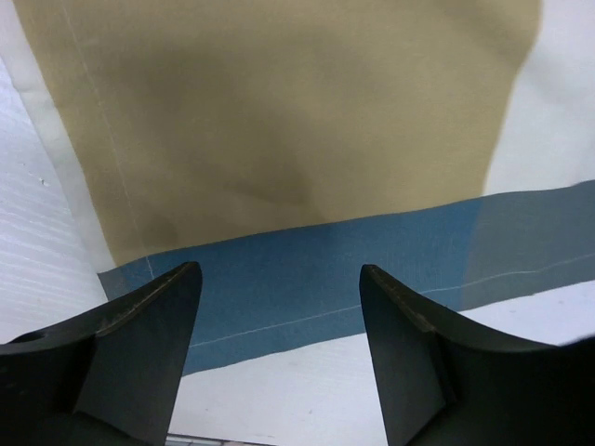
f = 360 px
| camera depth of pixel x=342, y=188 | 16.3cm |
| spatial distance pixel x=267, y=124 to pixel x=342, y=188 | 4.5cm |
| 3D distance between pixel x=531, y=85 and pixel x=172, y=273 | 16.4cm |
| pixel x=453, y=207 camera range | 18.3cm |
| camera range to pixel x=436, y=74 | 14.3cm |
